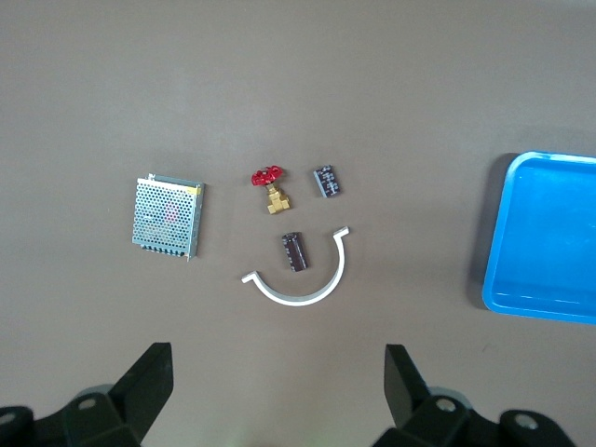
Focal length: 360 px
the surface at [154, 170] depth	24.2 inches
line length the surface at [174, 131] to the surface at [453, 101]	18.0 inches
range to the surface at [413, 105]	22.6 inches
the surface at [428, 233] depth value	23.9 inches
true distance the surface at [154, 170] to the surface at [413, 105]	17.4 inches
depth to the surface at [174, 131]	23.7 inches
